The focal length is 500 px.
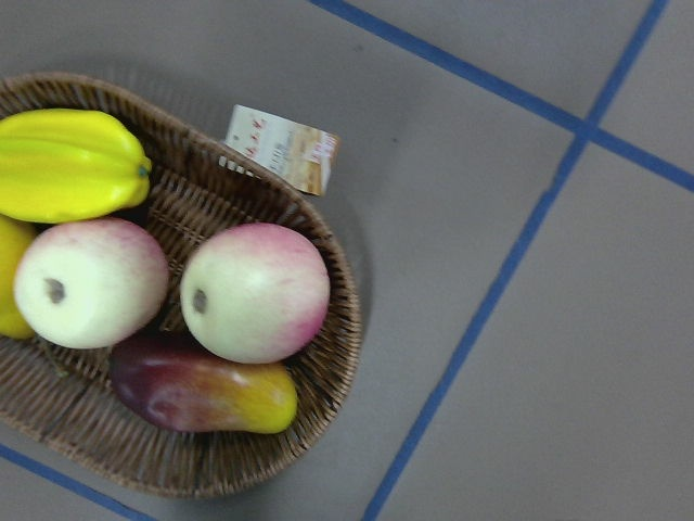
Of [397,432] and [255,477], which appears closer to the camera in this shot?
[255,477]

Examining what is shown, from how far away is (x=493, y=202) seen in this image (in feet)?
1.107

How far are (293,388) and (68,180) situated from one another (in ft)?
0.591

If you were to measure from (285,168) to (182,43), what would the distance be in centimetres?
10.8

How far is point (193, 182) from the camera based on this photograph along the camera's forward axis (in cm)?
33.2

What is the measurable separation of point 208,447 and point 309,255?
0.159 metres

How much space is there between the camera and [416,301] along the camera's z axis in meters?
0.349

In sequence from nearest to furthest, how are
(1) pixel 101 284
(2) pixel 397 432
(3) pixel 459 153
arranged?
1. (1) pixel 101 284
2. (3) pixel 459 153
3. (2) pixel 397 432

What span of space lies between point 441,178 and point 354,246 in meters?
0.075

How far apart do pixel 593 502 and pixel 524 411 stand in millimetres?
86

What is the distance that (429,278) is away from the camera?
346 mm

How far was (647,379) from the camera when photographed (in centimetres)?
34.8

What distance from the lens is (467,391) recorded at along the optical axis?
356 mm

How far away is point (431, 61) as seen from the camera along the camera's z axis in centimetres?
32.8

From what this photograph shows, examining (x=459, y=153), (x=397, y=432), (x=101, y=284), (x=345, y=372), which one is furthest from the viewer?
(x=397, y=432)

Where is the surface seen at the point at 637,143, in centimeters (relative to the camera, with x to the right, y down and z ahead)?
(18.9, -7.5, 32.7)

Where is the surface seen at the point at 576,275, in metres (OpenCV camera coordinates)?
(0.155, 0.011, 0.341)

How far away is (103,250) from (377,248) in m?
0.170

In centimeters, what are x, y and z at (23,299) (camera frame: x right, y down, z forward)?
(-18.2, 2.2, 27.9)

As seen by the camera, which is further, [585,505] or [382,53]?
[585,505]

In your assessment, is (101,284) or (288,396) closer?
(101,284)

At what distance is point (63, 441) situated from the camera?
0.326 metres

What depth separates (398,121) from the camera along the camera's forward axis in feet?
1.095
